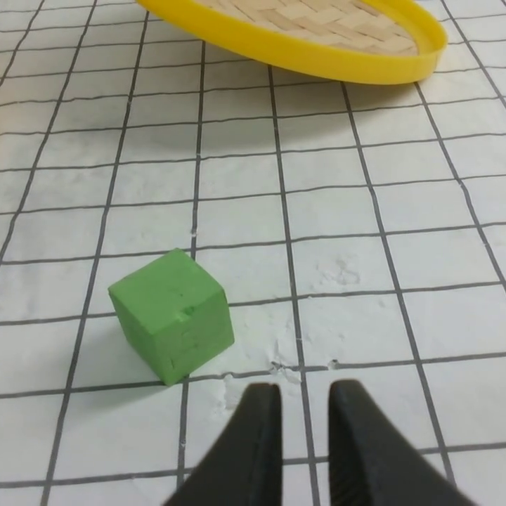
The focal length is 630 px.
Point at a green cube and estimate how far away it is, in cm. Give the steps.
Location: (171, 316)
Edges: (142, 267), (208, 361)
Size in pixels = sqrt((208 - 142)^2 + (361 - 267)^2) = 115 px
Physical size ≈ 4.5 cm
Distance from the camera = focal length * physical size / size in pixels = 630 * 4.5 / 115 = 24.7 cm
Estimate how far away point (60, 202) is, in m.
0.34
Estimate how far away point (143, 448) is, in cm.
22.9
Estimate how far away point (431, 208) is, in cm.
31.4
